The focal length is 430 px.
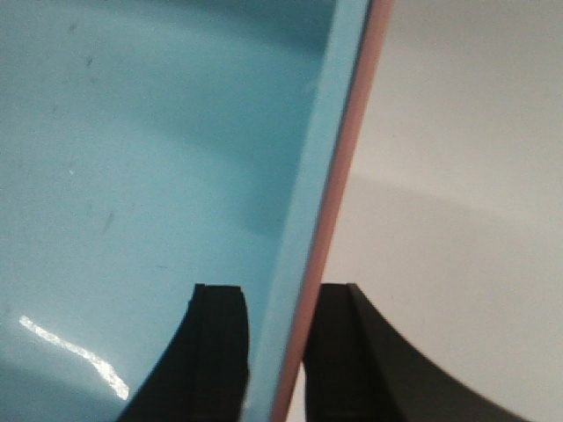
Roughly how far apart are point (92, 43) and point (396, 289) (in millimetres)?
231

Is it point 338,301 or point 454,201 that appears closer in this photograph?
point 338,301

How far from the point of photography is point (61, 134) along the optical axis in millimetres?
204

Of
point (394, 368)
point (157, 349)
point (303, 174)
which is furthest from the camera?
point (157, 349)

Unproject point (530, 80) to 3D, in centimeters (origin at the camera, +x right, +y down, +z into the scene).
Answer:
(17.2, -8.0, 30.4)

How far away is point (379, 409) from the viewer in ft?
0.23

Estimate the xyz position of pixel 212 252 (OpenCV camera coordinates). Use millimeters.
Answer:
(-31, 26, 198)

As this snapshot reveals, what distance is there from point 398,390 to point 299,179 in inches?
1.89

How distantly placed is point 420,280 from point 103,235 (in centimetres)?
20.1

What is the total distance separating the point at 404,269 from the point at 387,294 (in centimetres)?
2.1

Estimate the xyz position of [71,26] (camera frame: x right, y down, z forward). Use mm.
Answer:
(-95, -77, 199)

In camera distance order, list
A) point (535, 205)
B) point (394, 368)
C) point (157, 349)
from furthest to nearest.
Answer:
point (535, 205), point (157, 349), point (394, 368)

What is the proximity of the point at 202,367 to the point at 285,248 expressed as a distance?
3.1 centimetres

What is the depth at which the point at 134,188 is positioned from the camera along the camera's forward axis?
20.2cm

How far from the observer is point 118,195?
0.20m

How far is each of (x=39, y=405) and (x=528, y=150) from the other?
1.041ft

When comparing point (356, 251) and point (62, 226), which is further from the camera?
point (356, 251)

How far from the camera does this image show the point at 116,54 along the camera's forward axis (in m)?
0.20

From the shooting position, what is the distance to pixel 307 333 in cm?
9.3

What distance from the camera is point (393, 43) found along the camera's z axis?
1.108ft

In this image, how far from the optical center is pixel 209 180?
0.20m

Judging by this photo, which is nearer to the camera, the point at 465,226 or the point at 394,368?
the point at 394,368

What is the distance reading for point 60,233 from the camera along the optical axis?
0.669ft
